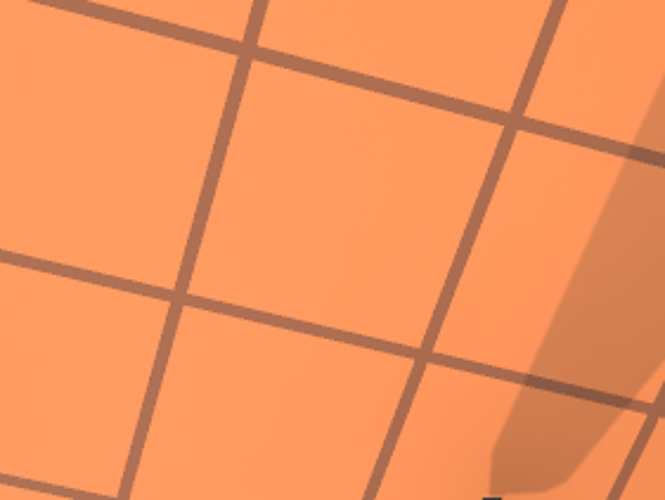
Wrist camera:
Q: How far is the surface at [502, 472] from me, looking through this camera? No need to be exact. Reply in plain English.
A: In camera coordinates, the surface at [502, 472] has a depth of 0.13m.
Q: How far from the camera would you say the surface at [121, 394] is? No need to be exact. Reply in plain English.
A: The surface at [121, 394] lies at roughly 0.12m from the camera.
Q: From this vantage point, how far off is the surface at [341, 36]? No need to be exact. Reply in plain English.
A: The surface at [341, 36] is at a depth of 0.10m.
Q: Depth reading at the surface at [273, 167]? No need to be exact. Reply in plain English.
A: The surface at [273, 167] lies at roughly 0.11m from the camera.
Q: Quick one: depth of the surface at [401, 430]? No need to be exact. Reply in plain English.
A: In this image, the depth of the surface at [401, 430] is roughly 0.12m.
Q: Depth reading at the surface at [62, 406]? No need to be exact. Reply in plain English.
A: Measured from the camera, the surface at [62, 406] is 0.12m away.
